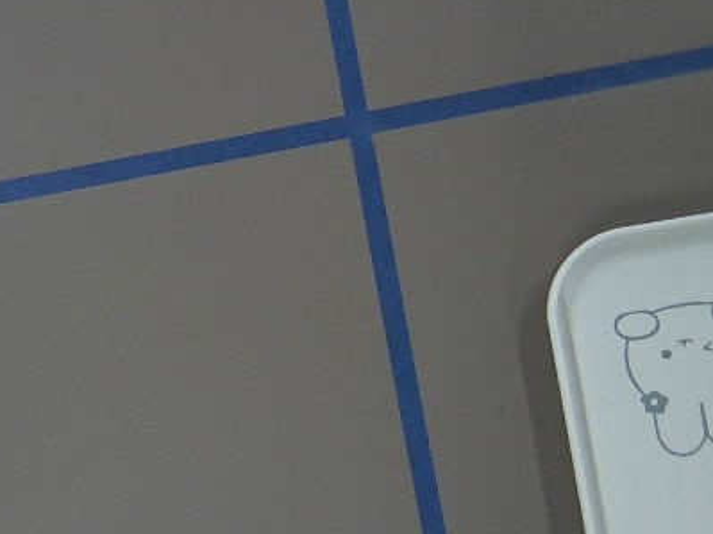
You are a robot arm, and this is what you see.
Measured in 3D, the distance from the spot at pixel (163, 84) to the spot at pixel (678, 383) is two hundred fifty-four millimetres.
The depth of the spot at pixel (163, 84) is three hundred fifty-eight millimetres.
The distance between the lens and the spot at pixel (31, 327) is three hundred fifty-four millimetres.
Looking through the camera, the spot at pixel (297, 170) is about three hundred sixty millimetres away.
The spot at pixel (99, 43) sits three hundred fifty-seven millimetres from the camera.
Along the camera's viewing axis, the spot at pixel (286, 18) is three hundred sixty-one millimetres out.
